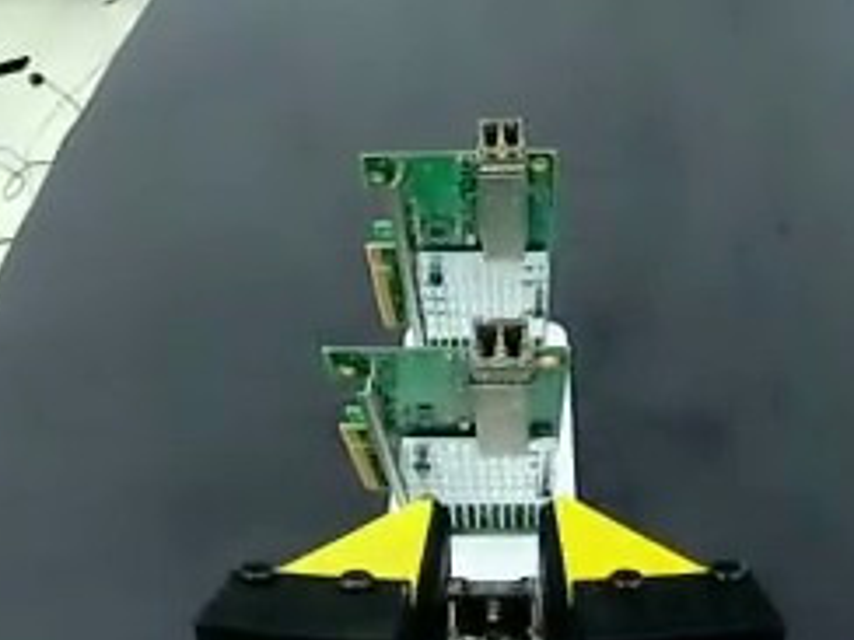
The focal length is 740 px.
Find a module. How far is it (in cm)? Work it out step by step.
Pixel: (463, 243)
Edge pixels: (372, 237), (550, 229)
Apparent size = √((550 - 372)² + (237 - 229)²) = 178 px
Actual size ≈ 6.4 cm
Distance from the camera = focal length × actual size / apparent size = 740 × 6.4 / 178 = 26.6 cm
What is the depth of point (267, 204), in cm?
43.7
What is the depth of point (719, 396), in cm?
33.7
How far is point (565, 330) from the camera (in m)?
0.367
